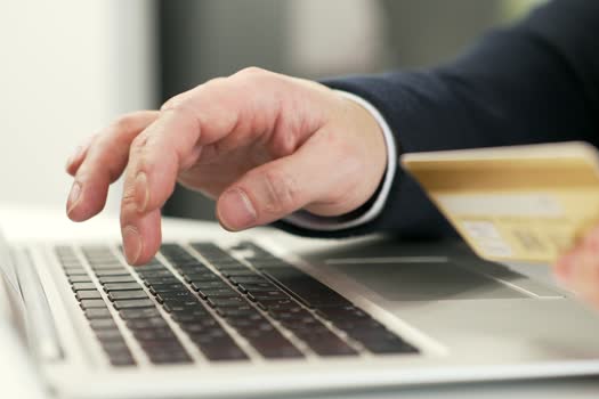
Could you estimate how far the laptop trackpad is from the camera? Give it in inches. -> 21.3
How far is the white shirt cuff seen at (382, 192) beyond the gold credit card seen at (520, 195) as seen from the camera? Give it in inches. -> 6.5
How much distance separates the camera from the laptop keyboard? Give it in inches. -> 18.6
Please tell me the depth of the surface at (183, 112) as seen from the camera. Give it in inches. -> 19.6
